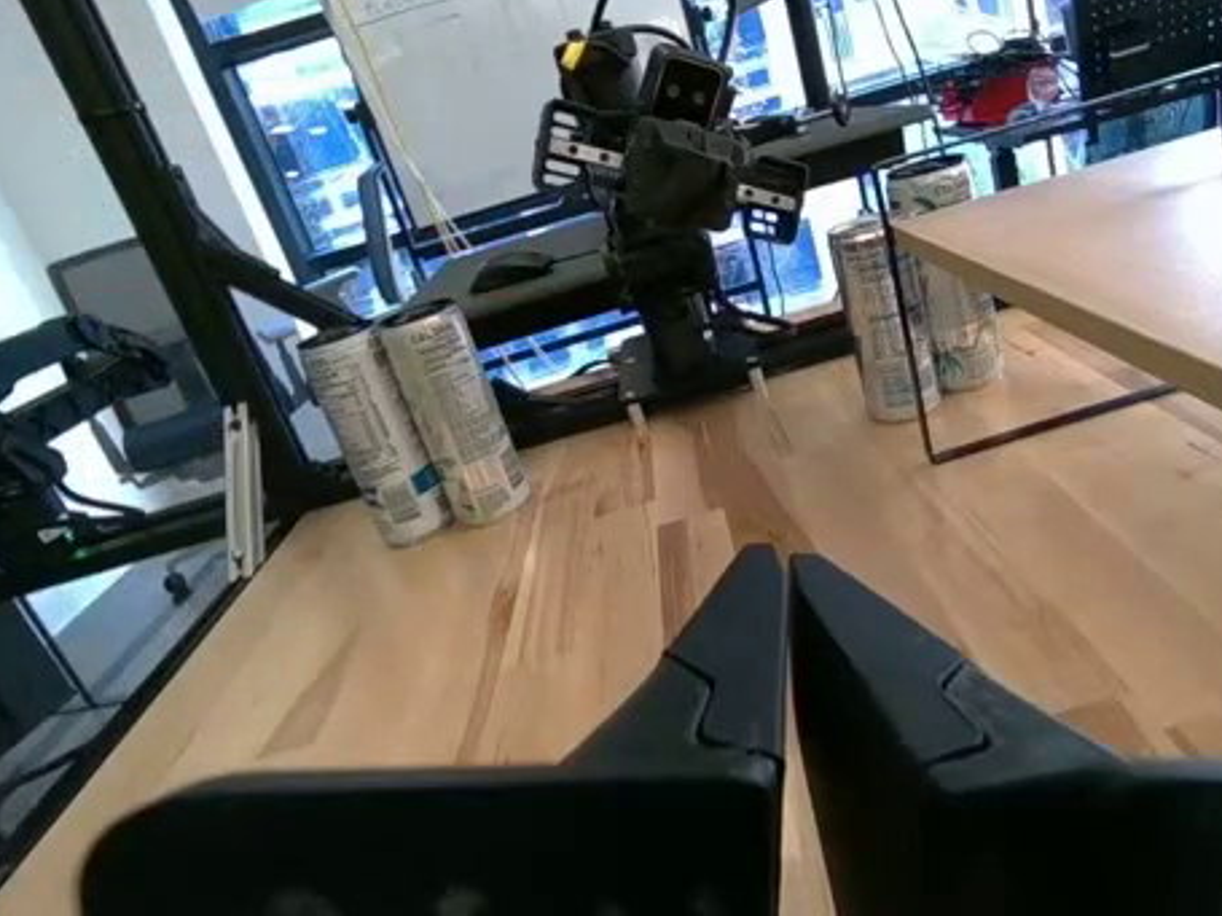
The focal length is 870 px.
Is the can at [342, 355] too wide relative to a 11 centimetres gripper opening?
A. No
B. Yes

A. No

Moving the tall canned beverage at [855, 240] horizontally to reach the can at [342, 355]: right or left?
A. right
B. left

B. left

